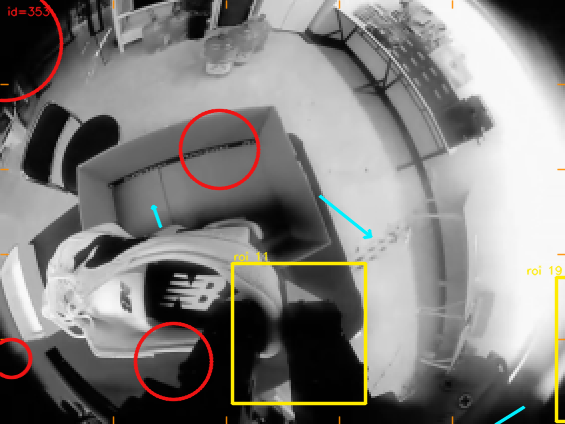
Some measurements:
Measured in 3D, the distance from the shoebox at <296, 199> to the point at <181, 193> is 26cm.
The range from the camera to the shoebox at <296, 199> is 37cm.
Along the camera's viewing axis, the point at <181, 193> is 38cm out.
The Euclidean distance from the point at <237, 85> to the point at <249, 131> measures 136cm.
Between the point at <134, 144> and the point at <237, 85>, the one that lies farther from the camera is the point at <237, 85>.
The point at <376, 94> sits 200cm from the camera.
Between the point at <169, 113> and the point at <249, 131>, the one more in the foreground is the point at <249, 131>.
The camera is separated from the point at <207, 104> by 122cm.
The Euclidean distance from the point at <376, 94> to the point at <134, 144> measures 293cm.
